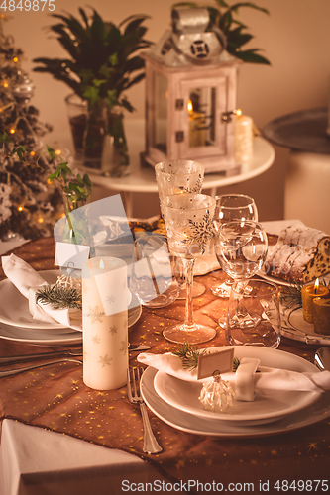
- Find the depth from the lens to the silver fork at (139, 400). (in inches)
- 43.9 in from the camera.
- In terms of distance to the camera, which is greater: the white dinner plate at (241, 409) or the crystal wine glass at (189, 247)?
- My answer is the crystal wine glass.
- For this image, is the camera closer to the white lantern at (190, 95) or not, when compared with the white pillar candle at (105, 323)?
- Nope.
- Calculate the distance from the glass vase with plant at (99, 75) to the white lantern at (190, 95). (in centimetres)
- It comes to 28.0 cm.
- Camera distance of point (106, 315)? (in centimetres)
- I'd estimate 113.2 cm.
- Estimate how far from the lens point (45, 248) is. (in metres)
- About 1.663 m.
